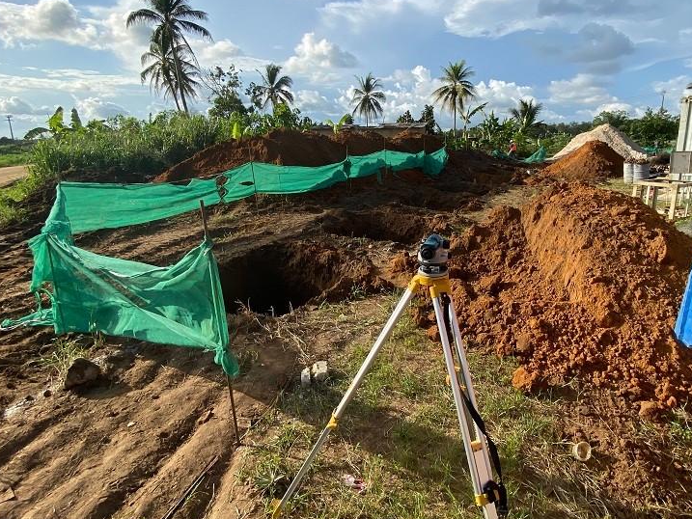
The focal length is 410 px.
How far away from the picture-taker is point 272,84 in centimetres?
3216

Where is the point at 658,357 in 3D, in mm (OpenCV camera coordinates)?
(2422, 750, 3062)

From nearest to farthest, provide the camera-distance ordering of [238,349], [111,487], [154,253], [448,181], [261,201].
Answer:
[111,487], [238,349], [154,253], [261,201], [448,181]

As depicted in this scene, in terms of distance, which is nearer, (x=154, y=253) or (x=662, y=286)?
(x=662, y=286)

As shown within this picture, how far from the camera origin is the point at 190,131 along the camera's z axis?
16.0 meters

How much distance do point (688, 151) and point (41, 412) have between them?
10956mm

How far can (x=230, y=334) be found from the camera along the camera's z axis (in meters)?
4.17

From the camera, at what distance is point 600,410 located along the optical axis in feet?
9.38

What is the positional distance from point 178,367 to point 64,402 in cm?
78

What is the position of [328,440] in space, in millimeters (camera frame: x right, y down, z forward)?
(-96, 1167, 2827)

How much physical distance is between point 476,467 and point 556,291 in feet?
9.21

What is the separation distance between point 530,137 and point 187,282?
118ft

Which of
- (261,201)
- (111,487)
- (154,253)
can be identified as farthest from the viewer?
(261,201)

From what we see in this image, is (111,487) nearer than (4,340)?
Yes

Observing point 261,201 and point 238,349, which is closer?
point 238,349

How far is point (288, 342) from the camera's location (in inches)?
155

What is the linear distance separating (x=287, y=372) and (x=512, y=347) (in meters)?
1.90

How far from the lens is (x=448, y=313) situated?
6.86ft

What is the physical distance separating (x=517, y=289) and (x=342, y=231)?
4155mm

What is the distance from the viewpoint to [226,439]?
290 cm

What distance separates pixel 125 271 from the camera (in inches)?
144

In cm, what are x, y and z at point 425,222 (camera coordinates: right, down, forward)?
(161, -76, 810)

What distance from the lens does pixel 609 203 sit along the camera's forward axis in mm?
4729
